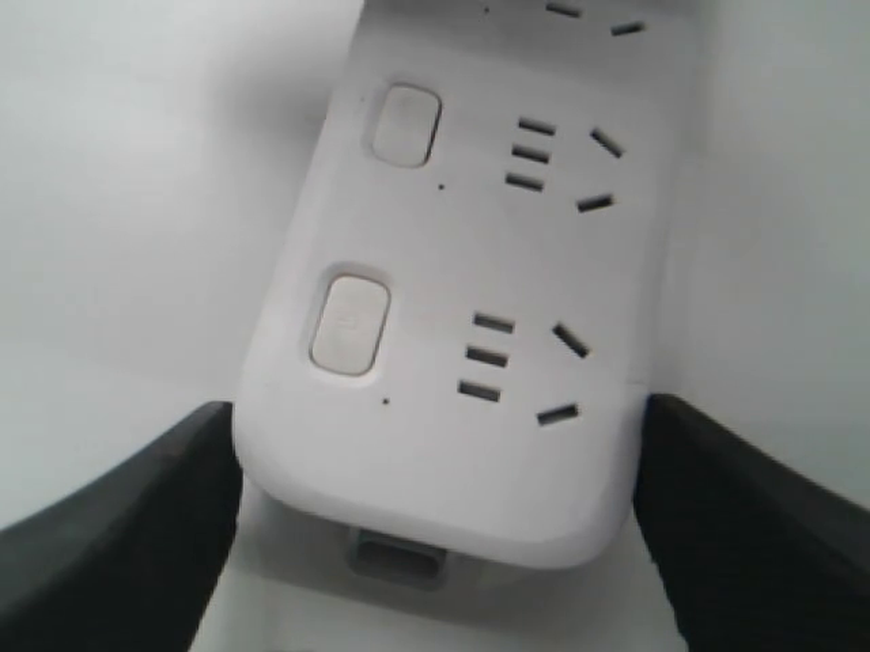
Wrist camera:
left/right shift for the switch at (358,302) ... Left 1.4 cm
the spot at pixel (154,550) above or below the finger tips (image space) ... Below
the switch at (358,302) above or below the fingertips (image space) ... Above
